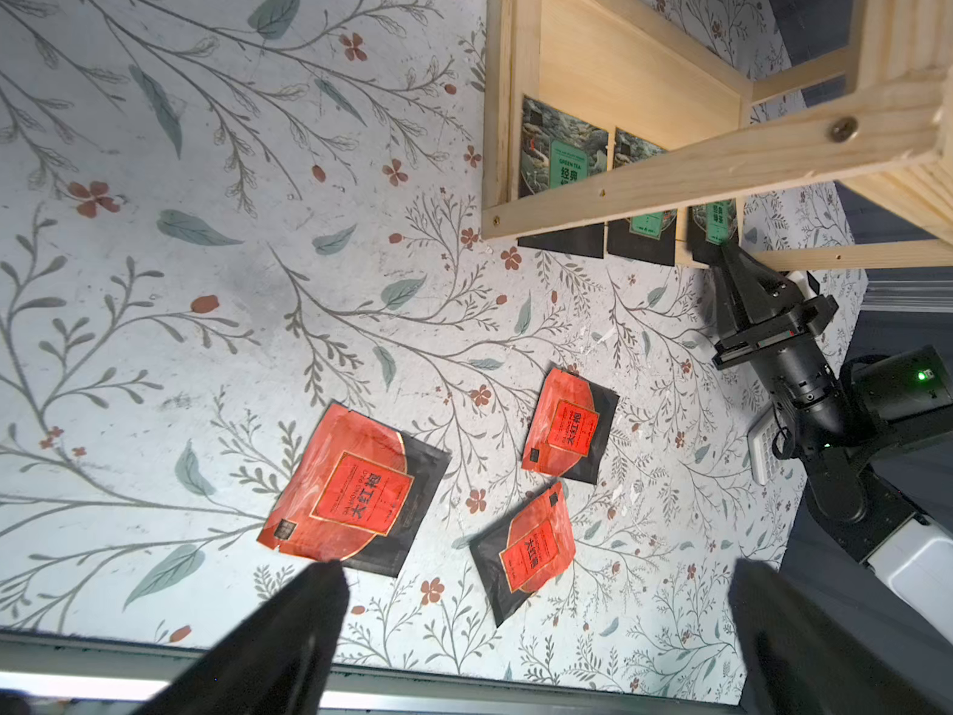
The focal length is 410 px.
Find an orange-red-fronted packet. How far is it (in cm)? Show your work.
Position in the image: (349, 511)
Endpoints: (296, 471), (418, 527)
Size in the image = √((418 − 296)² + (527 − 471)²) = 134 px
Real size ≈ 8.4 cm
Depth = focal length × real size ÷ size in the image = 410 × 8.4 ÷ 134 = 25.7 cm
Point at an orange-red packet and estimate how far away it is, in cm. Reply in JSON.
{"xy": [576, 404], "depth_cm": 34.5}
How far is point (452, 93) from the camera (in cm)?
26.0
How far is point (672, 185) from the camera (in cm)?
16.0
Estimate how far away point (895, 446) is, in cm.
34.7
